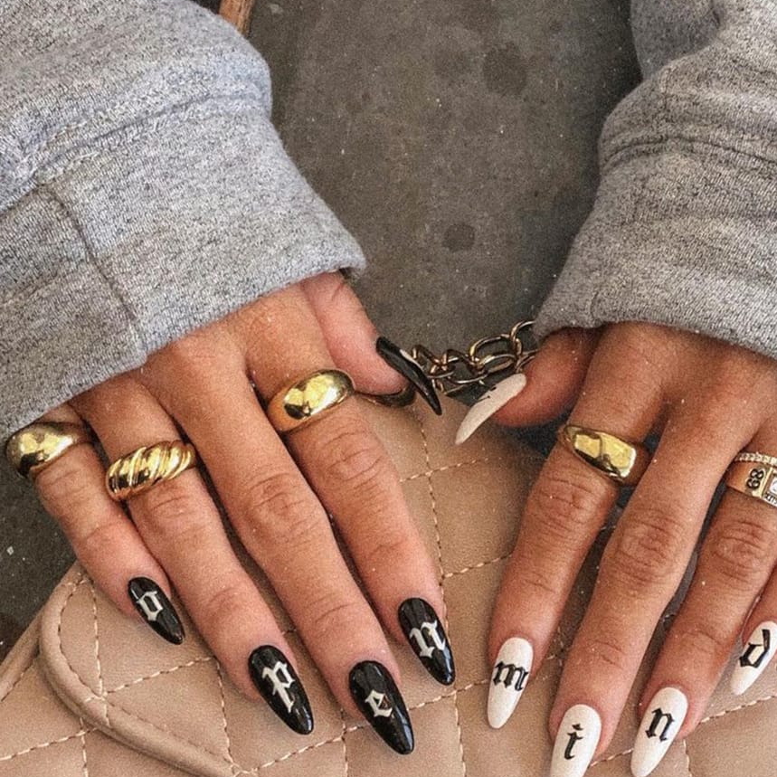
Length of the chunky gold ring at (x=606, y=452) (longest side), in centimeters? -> Roughly 2.3 centimeters at its longest.
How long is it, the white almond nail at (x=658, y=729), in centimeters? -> 2.2 centimeters end to end.
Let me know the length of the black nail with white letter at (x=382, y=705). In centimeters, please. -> close to 2.3 centimeters
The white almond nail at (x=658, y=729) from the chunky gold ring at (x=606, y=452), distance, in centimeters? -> Somewhere around 6.9 centimeters.
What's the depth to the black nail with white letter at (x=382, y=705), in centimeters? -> Roughly 31.8 centimeters.
